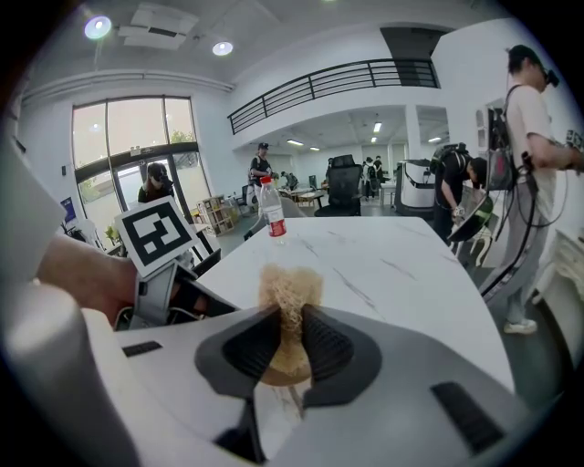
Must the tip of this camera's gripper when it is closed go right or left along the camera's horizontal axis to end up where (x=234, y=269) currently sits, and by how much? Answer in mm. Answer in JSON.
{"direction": "left", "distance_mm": 168}

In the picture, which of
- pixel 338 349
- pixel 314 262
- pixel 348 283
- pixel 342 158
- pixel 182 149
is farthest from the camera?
pixel 182 149

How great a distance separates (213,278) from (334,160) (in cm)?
208.6

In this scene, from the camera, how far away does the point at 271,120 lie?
3142 mm

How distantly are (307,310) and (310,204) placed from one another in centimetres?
407.1

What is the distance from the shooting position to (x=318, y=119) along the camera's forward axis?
2831 millimetres

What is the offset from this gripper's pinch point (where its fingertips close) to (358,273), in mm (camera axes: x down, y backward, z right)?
(30, -180, 151)

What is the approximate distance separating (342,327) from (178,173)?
185.11 inches

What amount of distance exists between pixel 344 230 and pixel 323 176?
5725mm

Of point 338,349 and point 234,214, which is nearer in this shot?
point 338,349

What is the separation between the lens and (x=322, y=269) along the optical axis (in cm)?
32.3

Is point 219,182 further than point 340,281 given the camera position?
Yes

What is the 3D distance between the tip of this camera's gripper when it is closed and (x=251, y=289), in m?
0.225

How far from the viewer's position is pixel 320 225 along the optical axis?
55.5 cm

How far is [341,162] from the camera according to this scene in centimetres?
176.2

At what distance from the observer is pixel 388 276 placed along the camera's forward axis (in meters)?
0.254

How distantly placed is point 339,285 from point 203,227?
115.5 cm

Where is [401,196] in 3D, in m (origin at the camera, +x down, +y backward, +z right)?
(-0.737, -2.126, 2.010)

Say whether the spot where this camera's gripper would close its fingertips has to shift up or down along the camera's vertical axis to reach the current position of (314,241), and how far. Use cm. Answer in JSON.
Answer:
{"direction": "up", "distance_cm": 3.6}

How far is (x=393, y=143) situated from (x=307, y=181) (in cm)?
387.2

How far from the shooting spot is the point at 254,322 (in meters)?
0.074

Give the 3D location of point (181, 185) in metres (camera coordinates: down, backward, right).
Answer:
(-1.412, -3.086, -3.147)

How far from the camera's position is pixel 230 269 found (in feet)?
1.270

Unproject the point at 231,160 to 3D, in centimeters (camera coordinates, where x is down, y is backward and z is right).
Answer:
(-247.1, -396.8, -205.4)

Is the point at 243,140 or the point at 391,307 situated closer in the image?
the point at 391,307

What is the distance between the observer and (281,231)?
450 mm

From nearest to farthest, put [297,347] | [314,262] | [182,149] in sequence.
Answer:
[297,347]
[314,262]
[182,149]
